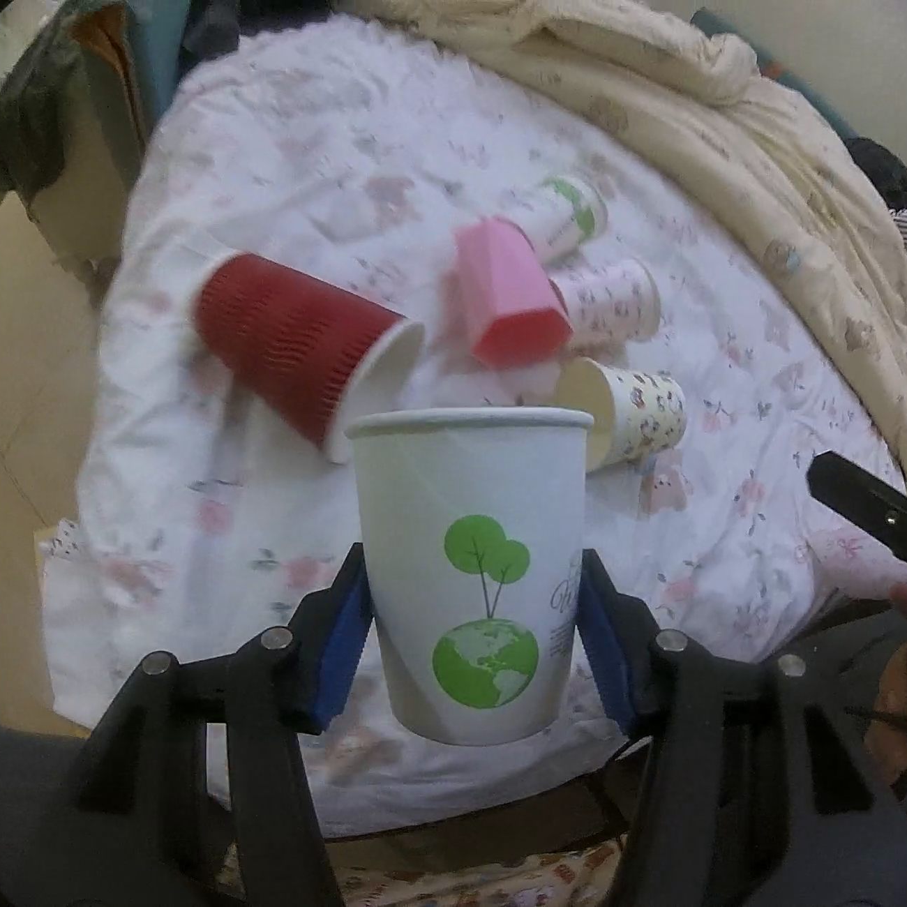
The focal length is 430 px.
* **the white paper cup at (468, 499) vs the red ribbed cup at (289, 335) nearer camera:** white paper cup
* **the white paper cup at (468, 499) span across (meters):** 0.050
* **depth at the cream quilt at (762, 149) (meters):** 0.459
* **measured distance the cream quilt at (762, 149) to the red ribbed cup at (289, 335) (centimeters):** 77.4
